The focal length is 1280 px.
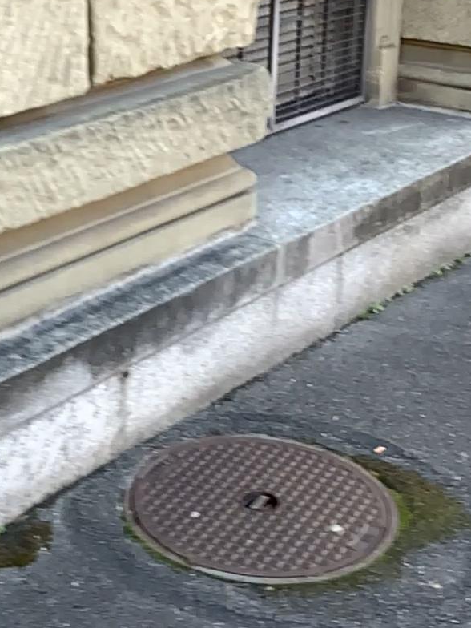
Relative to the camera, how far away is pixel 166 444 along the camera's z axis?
3.38 metres

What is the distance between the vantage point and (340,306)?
13.6ft

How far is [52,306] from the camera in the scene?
10.4ft

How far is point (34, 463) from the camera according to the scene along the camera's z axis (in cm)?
308

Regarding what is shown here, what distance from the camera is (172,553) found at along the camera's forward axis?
2880 millimetres

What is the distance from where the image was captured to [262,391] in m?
3.72

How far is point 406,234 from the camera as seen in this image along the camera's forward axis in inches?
178

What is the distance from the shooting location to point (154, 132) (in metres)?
3.30

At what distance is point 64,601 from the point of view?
106 inches
